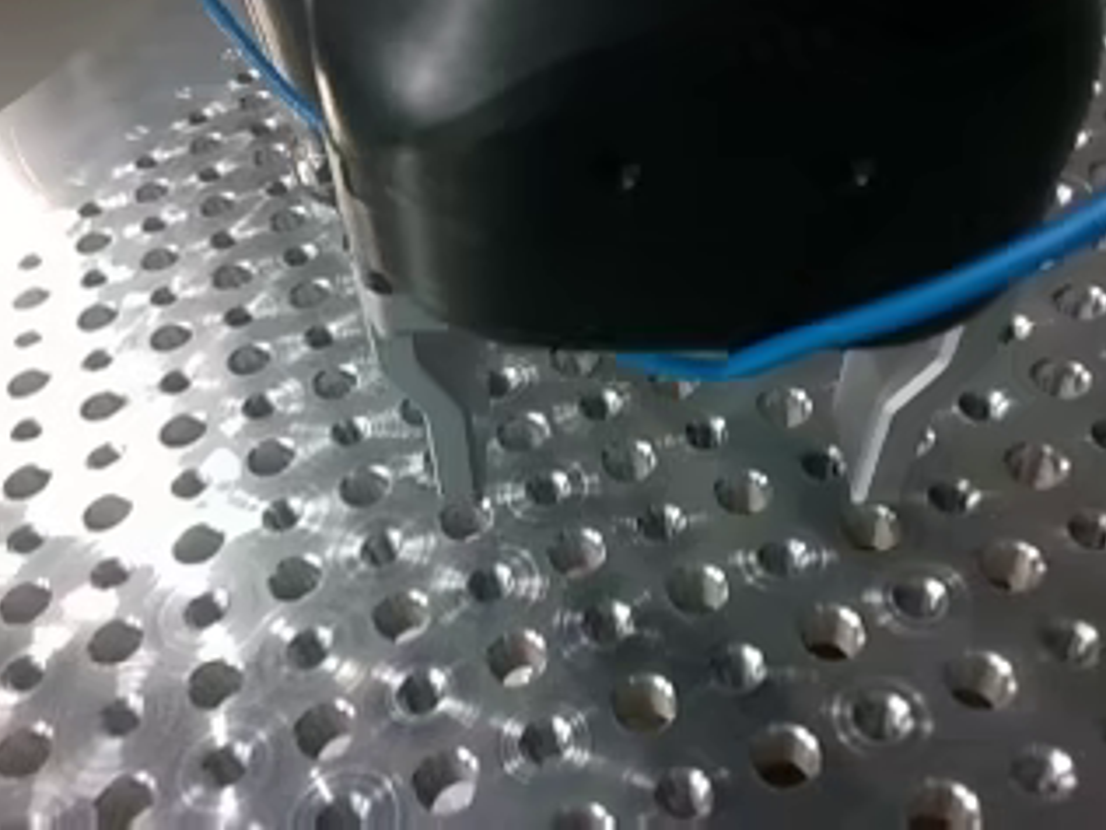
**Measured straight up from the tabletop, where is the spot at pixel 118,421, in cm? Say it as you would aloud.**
Zero centimetres.

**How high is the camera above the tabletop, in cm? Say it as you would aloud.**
Thirteen centimetres.

